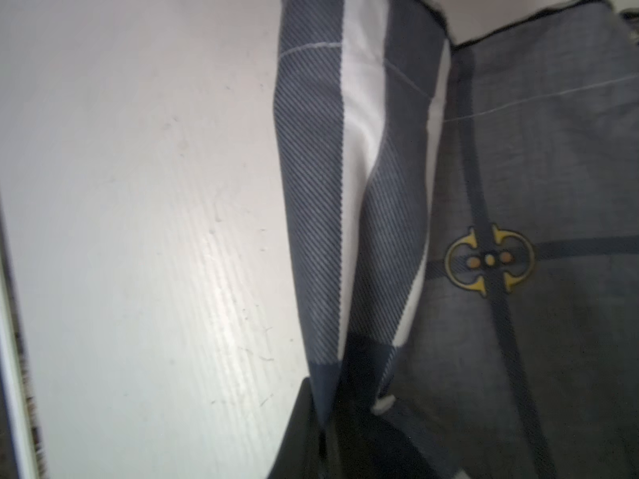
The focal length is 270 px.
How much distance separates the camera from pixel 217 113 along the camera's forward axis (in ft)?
0.458

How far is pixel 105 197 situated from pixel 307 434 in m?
0.148

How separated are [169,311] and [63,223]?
74 millimetres

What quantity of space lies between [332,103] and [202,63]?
0.105 meters

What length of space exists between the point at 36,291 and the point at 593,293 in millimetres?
268

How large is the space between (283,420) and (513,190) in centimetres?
14.5

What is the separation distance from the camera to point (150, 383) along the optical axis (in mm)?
136

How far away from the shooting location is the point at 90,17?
0.474 feet

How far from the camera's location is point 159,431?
135 millimetres

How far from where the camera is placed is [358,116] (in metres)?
0.078

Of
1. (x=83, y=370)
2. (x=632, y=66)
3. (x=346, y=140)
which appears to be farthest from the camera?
(x=83, y=370)

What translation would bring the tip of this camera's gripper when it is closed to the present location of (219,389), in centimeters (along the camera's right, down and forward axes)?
(-4.9, 2.0, 3.8)

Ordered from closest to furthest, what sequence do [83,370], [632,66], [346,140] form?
1. [346,140]
2. [632,66]
3. [83,370]

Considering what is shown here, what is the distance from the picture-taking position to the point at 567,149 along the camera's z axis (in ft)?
0.381

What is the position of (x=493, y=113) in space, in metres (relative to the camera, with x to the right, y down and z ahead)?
(0.078, -0.053, 0.121)

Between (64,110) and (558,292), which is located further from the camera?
(64,110)

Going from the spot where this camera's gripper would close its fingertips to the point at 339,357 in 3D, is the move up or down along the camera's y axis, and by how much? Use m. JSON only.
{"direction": "up", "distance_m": 0.020}

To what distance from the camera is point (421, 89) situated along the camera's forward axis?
0.093 meters

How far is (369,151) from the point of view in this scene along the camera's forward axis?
7.9cm

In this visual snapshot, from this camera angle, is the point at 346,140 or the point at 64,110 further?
the point at 64,110

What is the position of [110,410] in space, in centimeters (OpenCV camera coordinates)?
(-10.7, 8.1, 13.7)

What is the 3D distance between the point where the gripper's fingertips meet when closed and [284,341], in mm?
41

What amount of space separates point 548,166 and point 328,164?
106mm

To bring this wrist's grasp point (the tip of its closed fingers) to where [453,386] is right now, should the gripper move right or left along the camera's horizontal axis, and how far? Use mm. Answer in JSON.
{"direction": "right", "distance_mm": 59}

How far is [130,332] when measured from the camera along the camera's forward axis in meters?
0.137

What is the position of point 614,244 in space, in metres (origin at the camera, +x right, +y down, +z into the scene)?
(0.124, 0.002, 0.114)

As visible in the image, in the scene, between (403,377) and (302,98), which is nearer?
(302,98)
